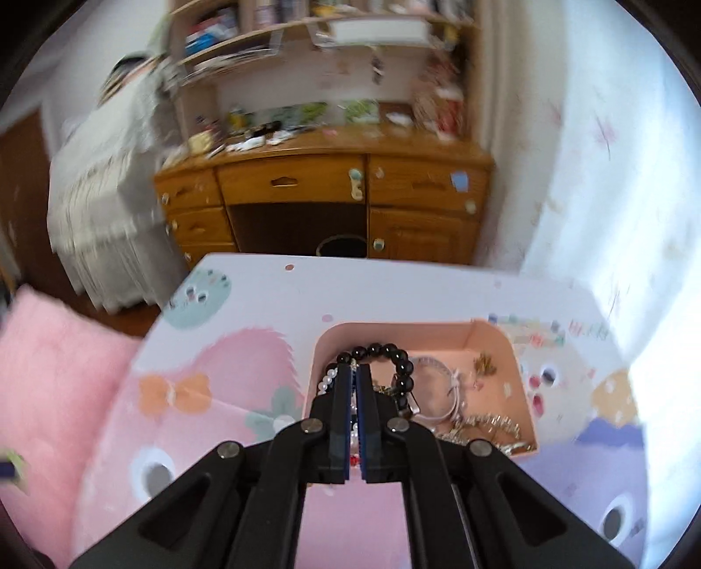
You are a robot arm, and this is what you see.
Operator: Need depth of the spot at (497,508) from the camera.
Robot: 4.0 centimeters.
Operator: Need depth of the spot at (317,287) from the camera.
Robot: 34.2 centimeters.
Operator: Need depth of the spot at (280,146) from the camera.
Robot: 68.1 centimeters.
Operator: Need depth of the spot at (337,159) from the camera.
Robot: 64.9 centimeters.
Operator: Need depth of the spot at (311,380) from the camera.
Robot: 20.3 centimeters.
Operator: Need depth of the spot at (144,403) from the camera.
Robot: 22.3 centimeters.
